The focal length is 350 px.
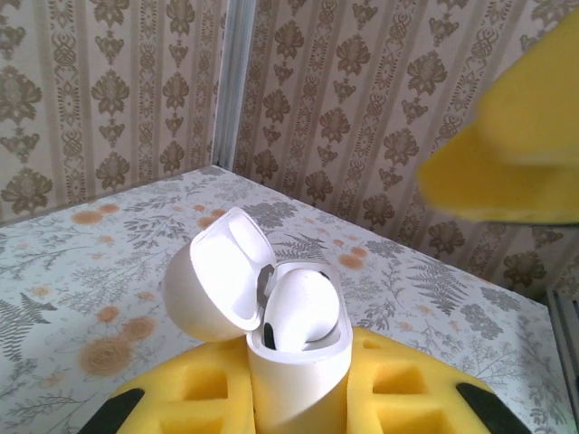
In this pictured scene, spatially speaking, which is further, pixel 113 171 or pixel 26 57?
pixel 113 171

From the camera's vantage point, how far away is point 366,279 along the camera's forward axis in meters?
0.534

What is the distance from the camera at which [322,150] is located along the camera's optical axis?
2.464 ft

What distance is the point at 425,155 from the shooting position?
25.69 inches

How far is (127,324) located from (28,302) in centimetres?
10.6

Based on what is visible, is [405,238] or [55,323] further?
[405,238]

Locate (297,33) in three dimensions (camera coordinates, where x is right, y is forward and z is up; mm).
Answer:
(9, 698, 368)

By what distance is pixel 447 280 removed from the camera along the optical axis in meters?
0.580

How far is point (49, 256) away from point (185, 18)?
0.473 meters

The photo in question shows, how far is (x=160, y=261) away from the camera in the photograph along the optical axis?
0.471m

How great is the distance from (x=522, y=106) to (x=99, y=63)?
0.618m

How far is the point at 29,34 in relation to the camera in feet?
1.465

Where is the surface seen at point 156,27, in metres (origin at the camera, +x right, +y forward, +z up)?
(-0.232, 0.597, 0.325)

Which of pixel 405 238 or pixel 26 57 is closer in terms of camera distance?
pixel 26 57

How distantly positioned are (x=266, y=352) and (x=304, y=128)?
2.377ft

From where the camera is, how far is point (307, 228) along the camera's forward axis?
2.098 feet

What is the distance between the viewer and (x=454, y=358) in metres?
0.426

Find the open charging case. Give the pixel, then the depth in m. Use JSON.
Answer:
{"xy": [294, 372], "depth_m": 0.061}
